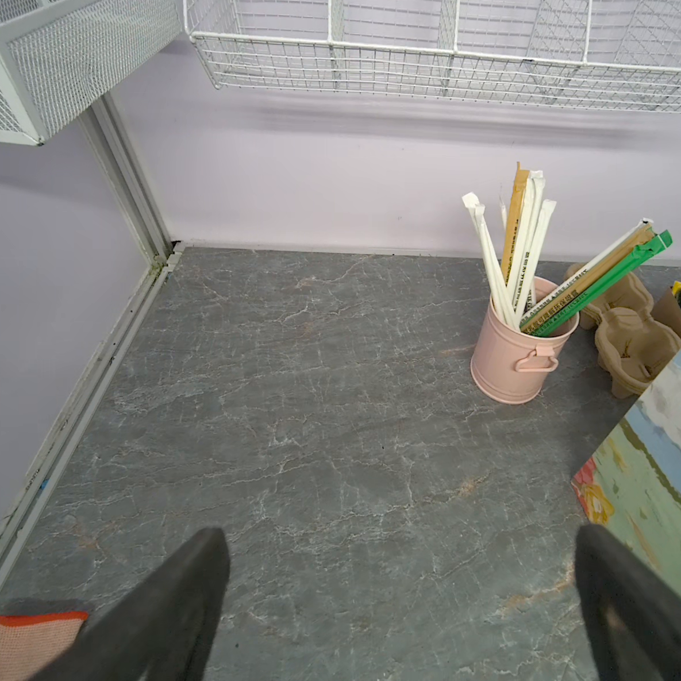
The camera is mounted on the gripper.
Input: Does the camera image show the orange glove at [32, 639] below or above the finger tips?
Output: below
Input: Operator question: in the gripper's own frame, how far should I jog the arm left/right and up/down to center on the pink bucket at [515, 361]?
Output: 13.6 cm right, 12.7 cm down
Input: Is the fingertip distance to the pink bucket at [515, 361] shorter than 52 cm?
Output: yes
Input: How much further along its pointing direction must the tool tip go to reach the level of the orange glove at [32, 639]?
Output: around 10.9 cm
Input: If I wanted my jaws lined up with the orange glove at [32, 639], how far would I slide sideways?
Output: 27.7 cm left
